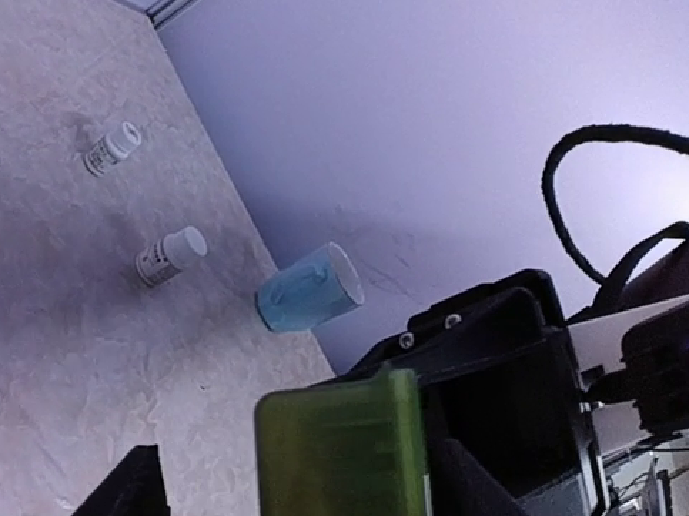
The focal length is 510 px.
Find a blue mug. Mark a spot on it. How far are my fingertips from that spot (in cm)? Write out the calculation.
Where the fingertips would meet: at (294, 466), depth: about 9.4 cm
Blue mug: at (308, 288), depth: about 56.1 cm
Ahead = object depth - fingertip depth = 56.1 - 9.4 = 46.7 cm
Right of the fingertips: about 2.2 cm
Down from the fingertips: about 2.9 cm
Total distance = sqrt(ahead^2 + right^2 + down^2) = sqrt(46.7^2 + 2.2^2 + 2.9^2) = 46.8 cm
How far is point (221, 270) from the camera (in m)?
0.57
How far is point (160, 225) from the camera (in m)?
0.50
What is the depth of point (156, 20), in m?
0.80
